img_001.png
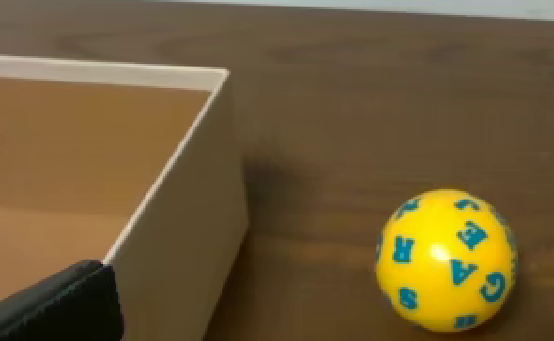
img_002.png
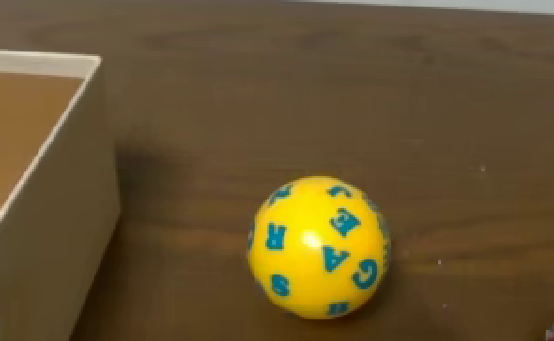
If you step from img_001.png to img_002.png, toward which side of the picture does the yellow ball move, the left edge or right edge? Left edge
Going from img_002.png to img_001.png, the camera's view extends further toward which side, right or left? Left
